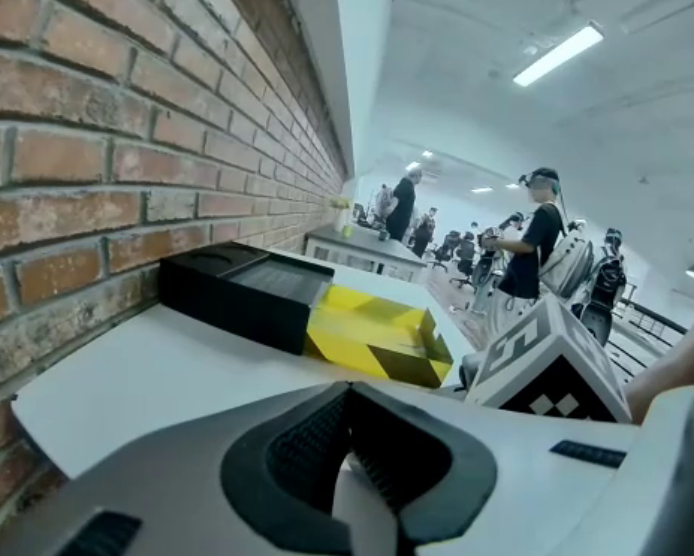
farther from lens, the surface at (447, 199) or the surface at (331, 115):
surface at (447, 199)
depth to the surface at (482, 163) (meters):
2.77
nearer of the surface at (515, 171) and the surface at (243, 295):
surface at (243, 295)
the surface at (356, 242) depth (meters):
1.52
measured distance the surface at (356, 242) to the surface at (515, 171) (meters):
3.06
